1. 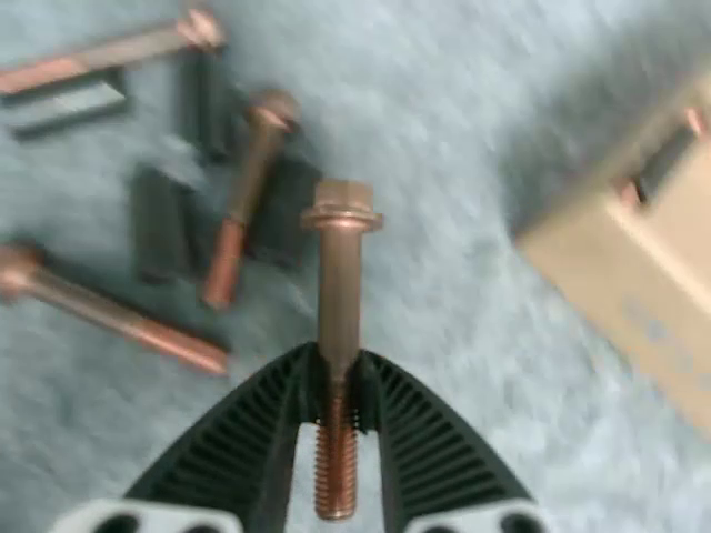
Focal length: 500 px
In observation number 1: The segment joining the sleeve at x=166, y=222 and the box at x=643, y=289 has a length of 13.7 centimeters.
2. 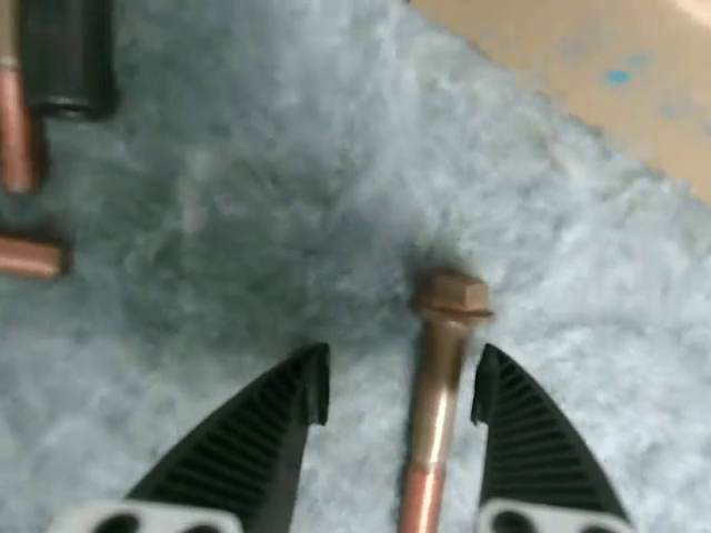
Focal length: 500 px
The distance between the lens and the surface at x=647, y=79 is 9.6 centimeters.
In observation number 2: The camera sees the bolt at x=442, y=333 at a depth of 12.0 centimeters.
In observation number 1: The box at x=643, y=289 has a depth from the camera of 13.9 centimeters.
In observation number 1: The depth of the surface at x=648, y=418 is 17.0 centimeters.
